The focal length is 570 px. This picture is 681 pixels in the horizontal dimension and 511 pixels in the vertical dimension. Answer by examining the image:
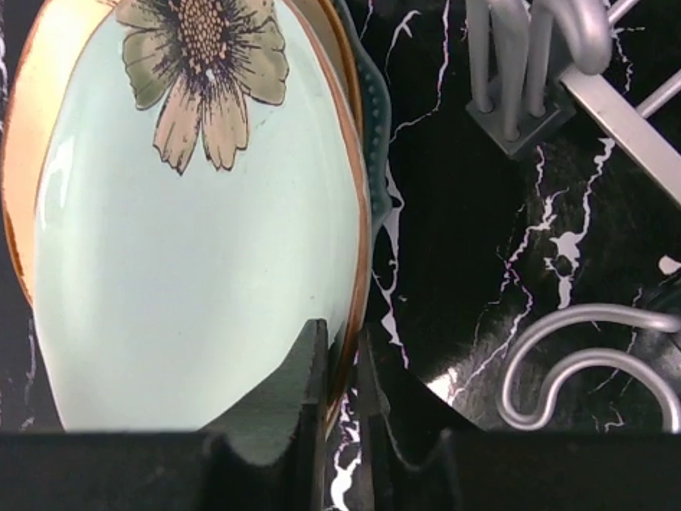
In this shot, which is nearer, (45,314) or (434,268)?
(434,268)

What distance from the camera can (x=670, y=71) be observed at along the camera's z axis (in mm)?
171

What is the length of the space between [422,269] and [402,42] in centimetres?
8.6

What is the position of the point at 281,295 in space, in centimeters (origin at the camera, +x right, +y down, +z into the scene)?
(-1.7, 1.2, 16.7)

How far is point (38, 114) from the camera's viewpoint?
265 mm

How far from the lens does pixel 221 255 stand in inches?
7.24

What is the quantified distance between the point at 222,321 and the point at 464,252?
0.090 metres

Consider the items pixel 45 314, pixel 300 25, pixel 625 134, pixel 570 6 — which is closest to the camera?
pixel 570 6

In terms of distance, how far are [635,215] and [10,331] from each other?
34.6 cm

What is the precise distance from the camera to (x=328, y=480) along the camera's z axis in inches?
9.51

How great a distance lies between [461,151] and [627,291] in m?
0.074

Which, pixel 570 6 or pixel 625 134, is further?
pixel 625 134

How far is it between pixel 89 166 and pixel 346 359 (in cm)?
15.8

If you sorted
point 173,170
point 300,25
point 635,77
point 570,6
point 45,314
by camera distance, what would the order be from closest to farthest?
1. point 570,6
2. point 300,25
3. point 635,77
4. point 173,170
5. point 45,314

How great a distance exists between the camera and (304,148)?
6.24 inches

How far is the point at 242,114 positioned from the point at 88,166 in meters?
0.096

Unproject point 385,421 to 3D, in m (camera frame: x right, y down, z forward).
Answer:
(0.007, 0.024, 0.083)

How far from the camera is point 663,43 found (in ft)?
0.563

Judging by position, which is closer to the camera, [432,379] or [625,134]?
[625,134]

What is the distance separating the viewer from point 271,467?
0.050m

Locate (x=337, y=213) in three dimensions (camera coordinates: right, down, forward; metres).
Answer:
(-0.001, -0.011, 0.147)

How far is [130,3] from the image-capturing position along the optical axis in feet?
0.695

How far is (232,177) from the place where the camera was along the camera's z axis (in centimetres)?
18.2
